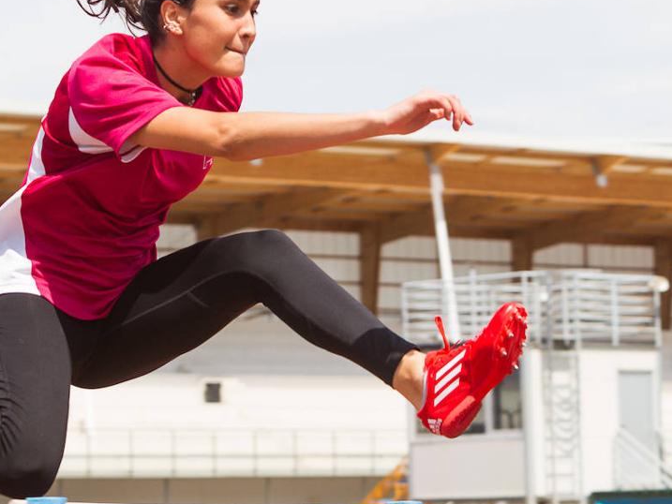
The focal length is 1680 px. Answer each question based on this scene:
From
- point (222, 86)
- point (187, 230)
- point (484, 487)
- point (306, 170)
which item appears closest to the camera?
point (222, 86)

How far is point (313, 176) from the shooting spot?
3486cm

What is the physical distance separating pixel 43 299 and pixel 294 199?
36.1 m

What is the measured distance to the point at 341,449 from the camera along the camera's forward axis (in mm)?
33233

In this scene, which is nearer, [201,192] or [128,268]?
[128,268]

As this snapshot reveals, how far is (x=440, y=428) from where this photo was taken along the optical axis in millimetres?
4269

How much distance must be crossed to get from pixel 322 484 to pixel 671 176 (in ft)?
36.6

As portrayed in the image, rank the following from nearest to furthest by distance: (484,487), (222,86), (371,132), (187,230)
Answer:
(371,132) < (222,86) < (484,487) < (187,230)

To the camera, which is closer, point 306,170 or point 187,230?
point 306,170

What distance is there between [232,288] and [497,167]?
3275cm

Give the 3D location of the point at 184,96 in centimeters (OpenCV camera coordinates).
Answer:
(-41, -43, 456)

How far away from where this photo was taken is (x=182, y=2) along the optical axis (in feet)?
14.4

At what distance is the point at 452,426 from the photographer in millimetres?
4219

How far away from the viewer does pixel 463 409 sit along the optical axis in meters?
4.18

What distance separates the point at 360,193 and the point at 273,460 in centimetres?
1001

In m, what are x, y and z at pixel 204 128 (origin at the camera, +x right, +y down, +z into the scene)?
(-0.31, -0.29, 4.01)

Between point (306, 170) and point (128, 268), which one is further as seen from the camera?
point (306, 170)

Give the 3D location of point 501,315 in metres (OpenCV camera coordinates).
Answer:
(0.41, 0.15, 4.15)

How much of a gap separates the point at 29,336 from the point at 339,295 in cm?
84

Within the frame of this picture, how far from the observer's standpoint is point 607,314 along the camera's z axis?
3215 cm

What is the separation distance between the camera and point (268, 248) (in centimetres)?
452

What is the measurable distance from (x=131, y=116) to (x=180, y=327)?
778 millimetres

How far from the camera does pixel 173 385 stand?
35.8m
